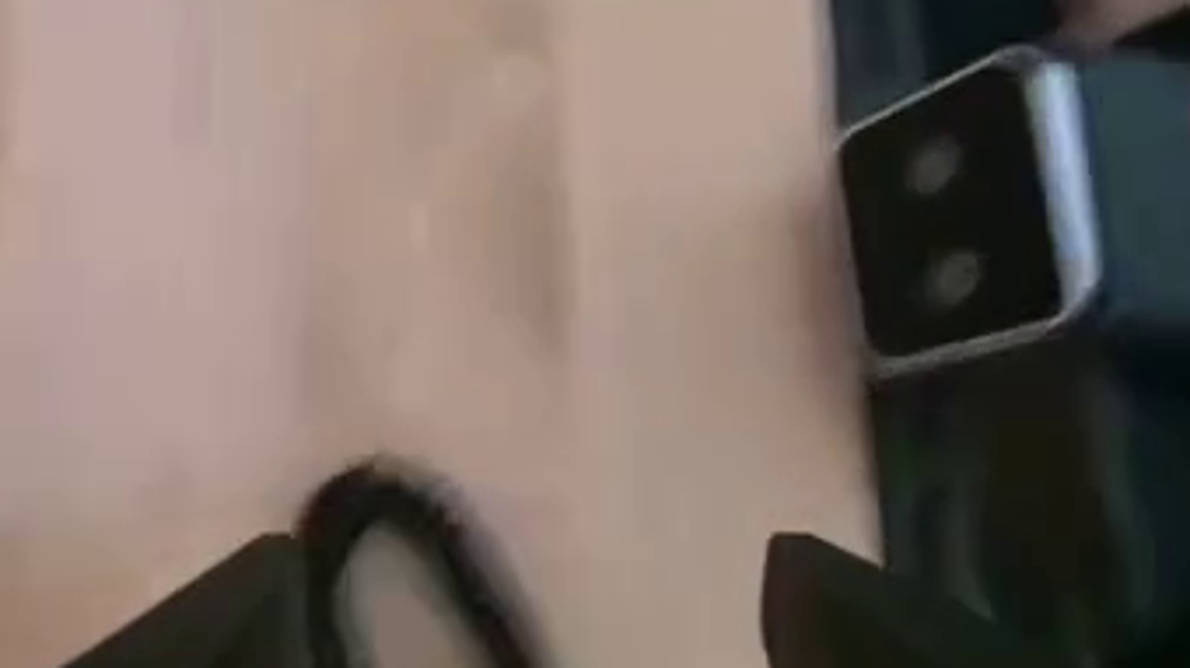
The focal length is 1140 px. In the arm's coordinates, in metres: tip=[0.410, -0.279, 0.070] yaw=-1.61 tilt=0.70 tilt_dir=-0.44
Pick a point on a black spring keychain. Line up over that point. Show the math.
Black spring keychain: pixel (428, 655)
Spot straight below the gripper: (375, 643)
Offset right in the image ≈ 0.008 m
Offset up in the image ≈ -0.002 m
Image right, in the arm's axes = (cos(yaw), sin(yaw)) = (cos(-1.61), sin(-1.61)) = (-0.039, -0.999)
Image up, in the arm's axes = (-sin(yaw), cos(yaw)) = (0.999, -0.039)
Move = offset right * image right + offset up * image up = 0.008 * (-0.039, -0.999) + (-0.002) * (0.999, -0.039) = (-0.002, -0.008) m
Goal = tip + move = (0.410, -0.279) + (-0.002, -0.008) = (0.408, -0.287) m
Length of the move = sqrt((-0.002)^2 + (-0.008)^2) = 0.008 m
Lined up already (within 0.02 m)? 0.008 < 0.02, so yes
